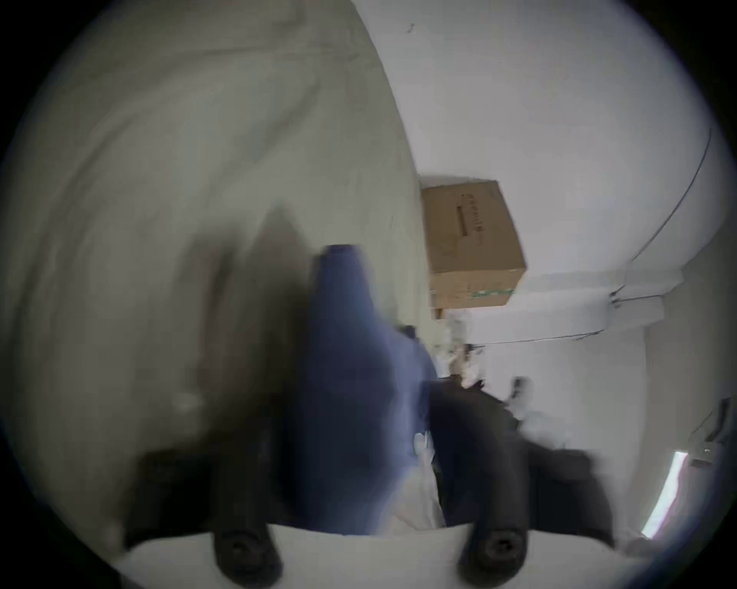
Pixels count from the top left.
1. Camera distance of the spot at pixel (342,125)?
It's roughly 16.4cm from the lens.
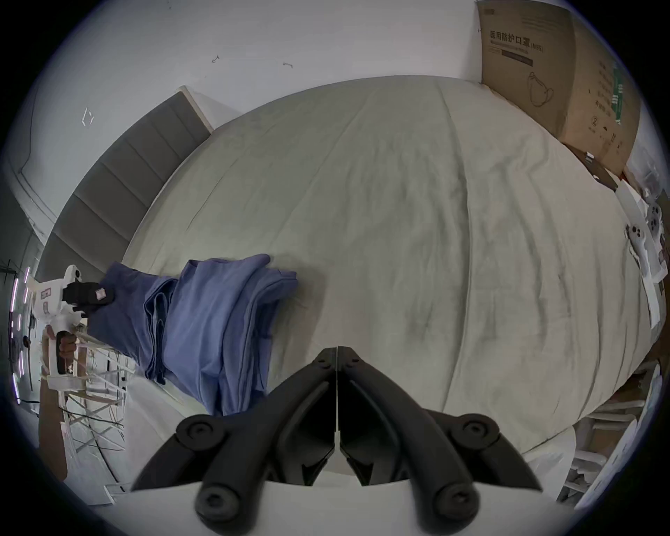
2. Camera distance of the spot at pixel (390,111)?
It's roughly 36.0cm from the lens.
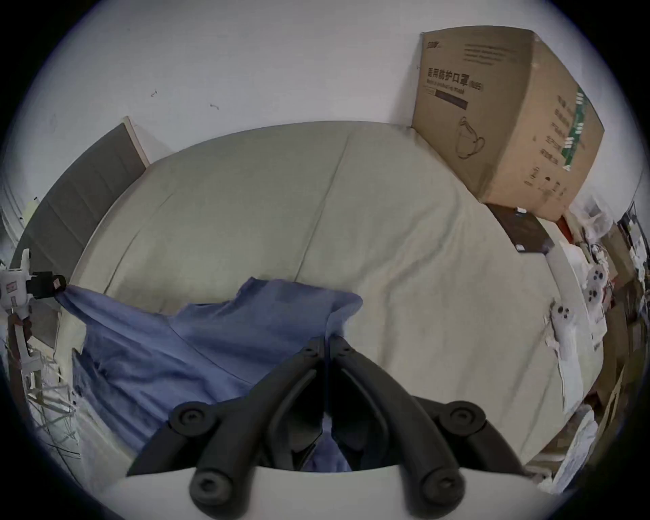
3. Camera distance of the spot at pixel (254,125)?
It's roughly 71.9cm from the lens.
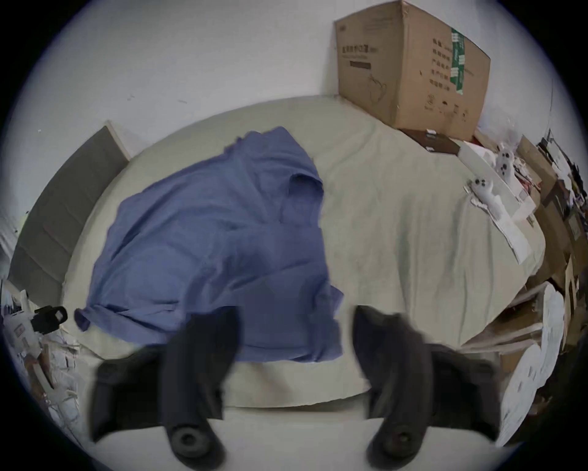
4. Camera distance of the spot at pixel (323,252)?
It's roughly 22.0cm from the lens.
